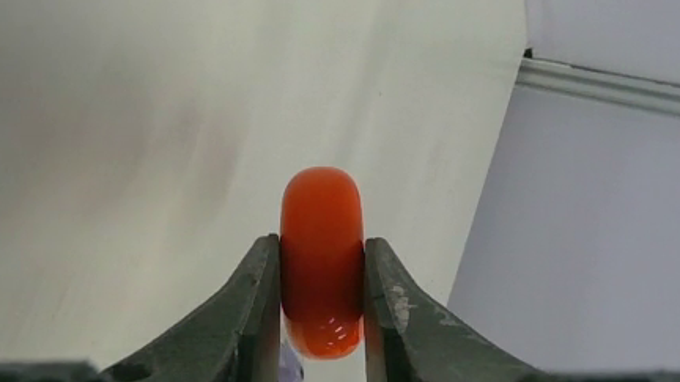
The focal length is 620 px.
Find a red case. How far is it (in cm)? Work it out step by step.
Position in the image: (323, 228)
Edge pixels: (321, 167), (321, 359)
Apparent span = 359 - 167 = 192 px
Physical span ≈ 4.6 cm
Depth = focal length · physical span / apparent span = 620 · 4.6 / 192 = 14.9 cm
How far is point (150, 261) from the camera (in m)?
0.19
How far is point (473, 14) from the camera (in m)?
0.48
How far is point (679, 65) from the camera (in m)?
0.72
